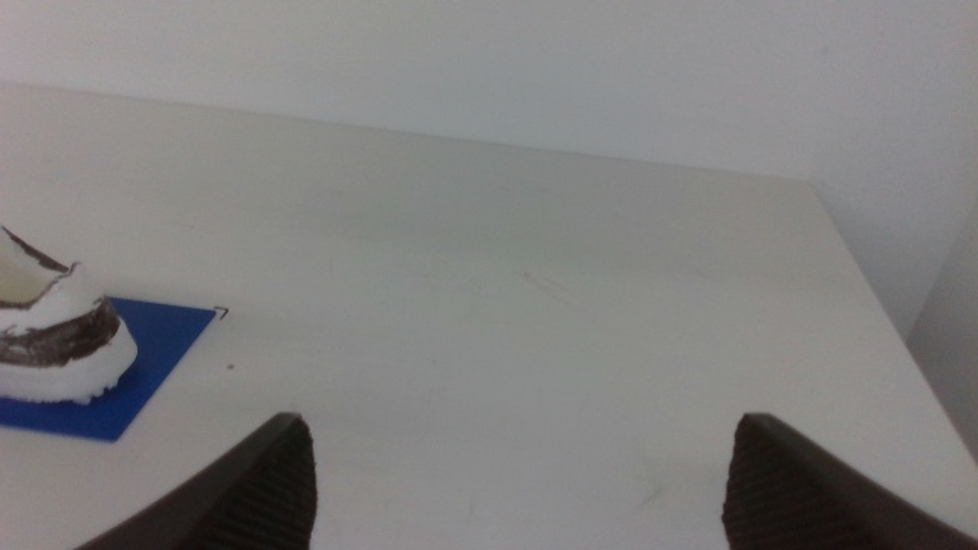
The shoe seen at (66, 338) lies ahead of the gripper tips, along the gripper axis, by 17.8 cm.
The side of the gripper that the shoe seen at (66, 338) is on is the left.
